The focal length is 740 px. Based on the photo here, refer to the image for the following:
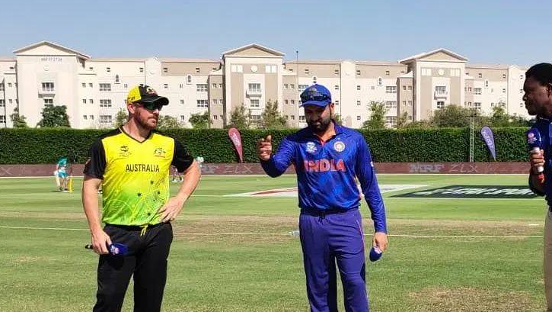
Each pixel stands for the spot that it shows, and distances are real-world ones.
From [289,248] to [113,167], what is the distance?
303 inches

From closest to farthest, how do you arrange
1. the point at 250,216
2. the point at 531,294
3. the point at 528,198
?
the point at 531,294 → the point at 250,216 → the point at 528,198

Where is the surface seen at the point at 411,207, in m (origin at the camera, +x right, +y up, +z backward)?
(4.09, -1.56, -22.02)

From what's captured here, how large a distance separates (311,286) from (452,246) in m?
7.75

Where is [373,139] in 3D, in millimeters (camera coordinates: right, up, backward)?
(7609, 1286, -57350)

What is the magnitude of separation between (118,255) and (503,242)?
9.30m

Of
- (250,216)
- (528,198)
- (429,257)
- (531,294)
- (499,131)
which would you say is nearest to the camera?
(531,294)

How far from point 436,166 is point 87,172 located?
162 feet

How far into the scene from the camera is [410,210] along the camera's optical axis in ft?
69.5

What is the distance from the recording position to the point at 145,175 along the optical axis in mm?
5473

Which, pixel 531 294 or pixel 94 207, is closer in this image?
pixel 94 207

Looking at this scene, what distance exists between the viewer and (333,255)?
550cm

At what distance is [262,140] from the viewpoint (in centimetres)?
529

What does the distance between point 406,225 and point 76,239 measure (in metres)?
7.22

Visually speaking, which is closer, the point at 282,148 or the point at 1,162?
the point at 282,148

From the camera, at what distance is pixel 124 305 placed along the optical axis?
27.3ft

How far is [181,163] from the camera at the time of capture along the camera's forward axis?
19.4 feet

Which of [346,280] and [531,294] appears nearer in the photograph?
[346,280]

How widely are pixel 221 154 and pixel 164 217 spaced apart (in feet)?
170

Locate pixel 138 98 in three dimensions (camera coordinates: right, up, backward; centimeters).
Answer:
(-101, 42, -554)

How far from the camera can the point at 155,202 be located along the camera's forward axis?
5.51 metres

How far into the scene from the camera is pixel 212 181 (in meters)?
42.1

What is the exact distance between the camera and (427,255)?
11.7 m
